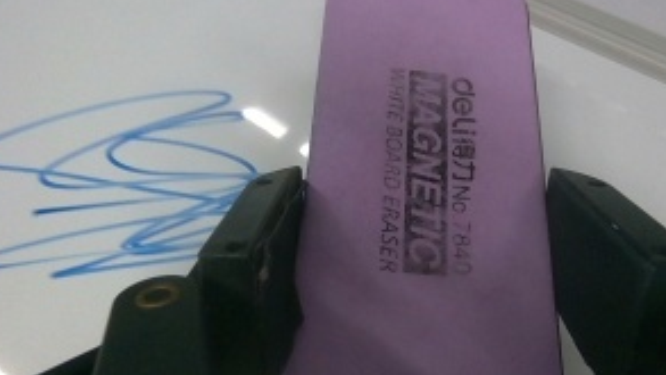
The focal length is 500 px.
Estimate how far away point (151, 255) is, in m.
0.138
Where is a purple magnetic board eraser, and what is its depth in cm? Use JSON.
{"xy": [423, 373], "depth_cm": 8.3}
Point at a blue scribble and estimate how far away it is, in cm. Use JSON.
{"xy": [171, 198], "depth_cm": 14.6}
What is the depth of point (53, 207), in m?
0.145
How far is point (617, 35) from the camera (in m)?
0.169
